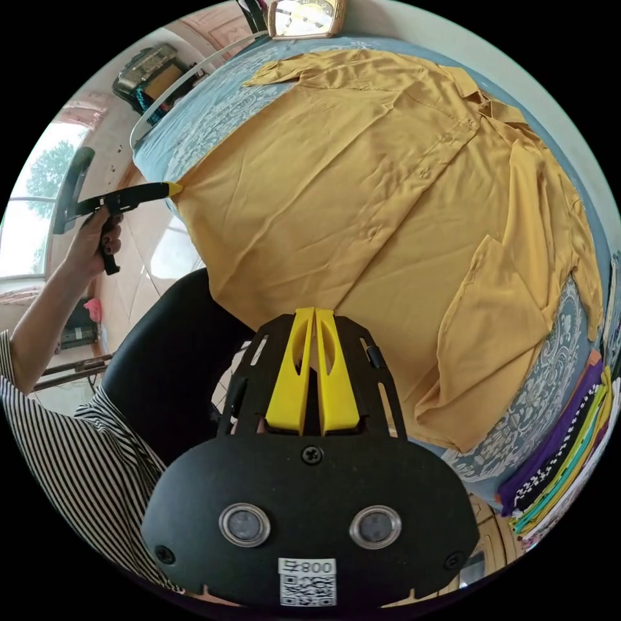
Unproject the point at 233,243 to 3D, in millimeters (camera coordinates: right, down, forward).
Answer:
(-125, -110, 255)

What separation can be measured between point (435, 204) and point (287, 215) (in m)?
0.21

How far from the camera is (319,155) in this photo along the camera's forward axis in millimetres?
224

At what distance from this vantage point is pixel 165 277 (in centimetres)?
116.1

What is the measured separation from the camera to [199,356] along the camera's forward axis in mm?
265

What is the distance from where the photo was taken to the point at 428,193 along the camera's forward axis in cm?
19.2

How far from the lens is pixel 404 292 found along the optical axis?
0.699 ft

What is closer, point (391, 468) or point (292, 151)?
point (391, 468)

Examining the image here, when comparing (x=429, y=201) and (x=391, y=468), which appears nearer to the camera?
(x=391, y=468)

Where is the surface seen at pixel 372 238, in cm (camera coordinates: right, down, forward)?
(7.7, -9.8, 21.5)

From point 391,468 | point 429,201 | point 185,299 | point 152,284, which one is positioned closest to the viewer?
point 391,468

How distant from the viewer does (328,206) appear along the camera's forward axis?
22.6 centimetres

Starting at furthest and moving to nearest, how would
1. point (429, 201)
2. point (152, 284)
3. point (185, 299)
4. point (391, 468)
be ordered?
1. point (152, 284)
2. point (185, 299)
3. point (429, 201)
4. point (391, 468)

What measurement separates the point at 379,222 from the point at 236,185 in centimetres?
25.2

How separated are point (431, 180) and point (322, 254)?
205 millimetres

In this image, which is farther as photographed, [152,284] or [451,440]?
[152,284]

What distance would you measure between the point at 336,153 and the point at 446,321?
29.7 centimetres

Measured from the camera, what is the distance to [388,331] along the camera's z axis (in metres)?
0.22

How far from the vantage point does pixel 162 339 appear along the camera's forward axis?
9.01 inches

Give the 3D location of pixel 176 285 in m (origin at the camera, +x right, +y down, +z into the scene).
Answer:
(-0.237, -0.049, 0.258)

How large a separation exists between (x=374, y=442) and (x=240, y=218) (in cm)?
31.5

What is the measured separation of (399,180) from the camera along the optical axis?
20.0 centimetres

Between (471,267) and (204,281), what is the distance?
410 mm
